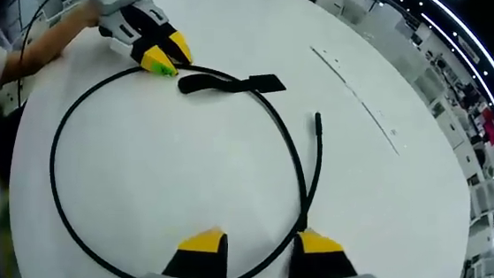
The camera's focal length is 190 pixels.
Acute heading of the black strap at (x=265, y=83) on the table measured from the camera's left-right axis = 29°
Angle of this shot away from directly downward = 36°
